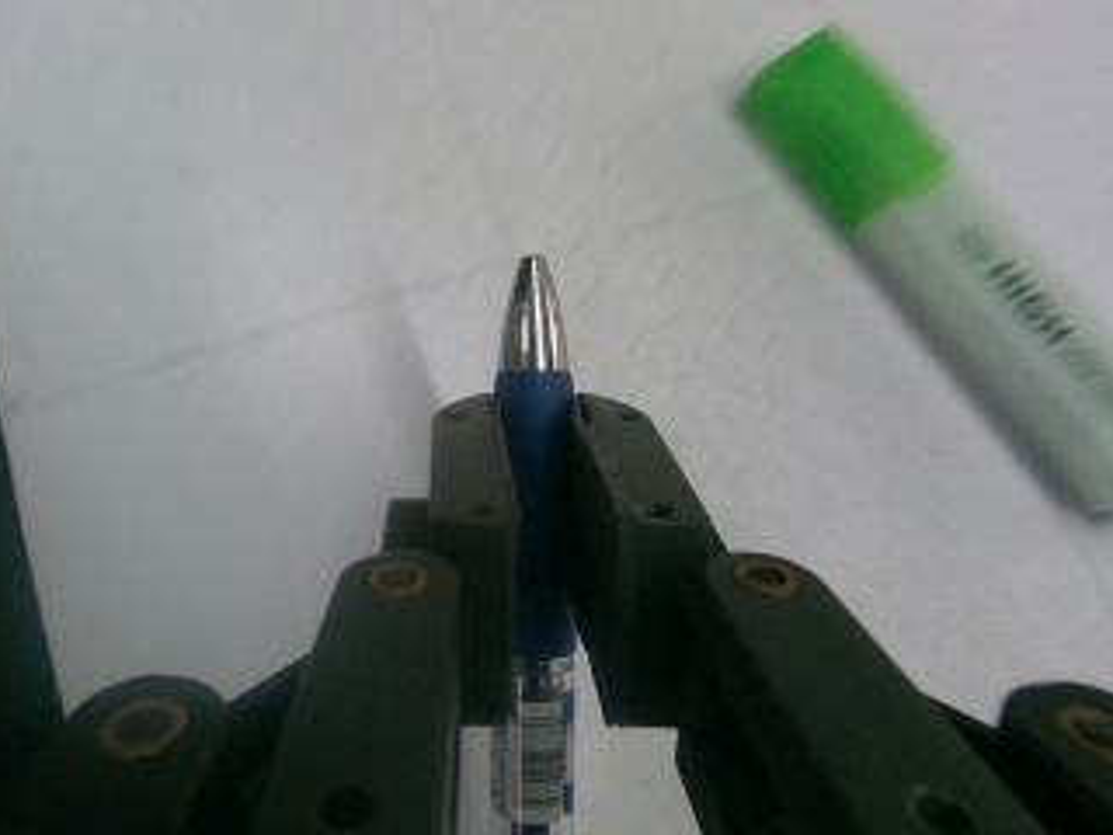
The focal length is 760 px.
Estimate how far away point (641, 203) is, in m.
0.167
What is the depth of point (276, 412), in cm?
15.3
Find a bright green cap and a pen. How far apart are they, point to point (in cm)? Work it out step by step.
Bright green cap: pixel (829, 113), depth: about 15.7 cm
Pen: pixel (533, 380), depth: about 10.3 cm
Gap across the image: about 8.9 cm
Depth gap = 15.7 - 10.3 = 5.4 cm
Straight-line distance = sqrt(gap across the image^2 + depth gap^2) = sqrt(8.9^2 + 5.4^2) = 10.4 cm
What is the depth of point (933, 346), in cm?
16.3
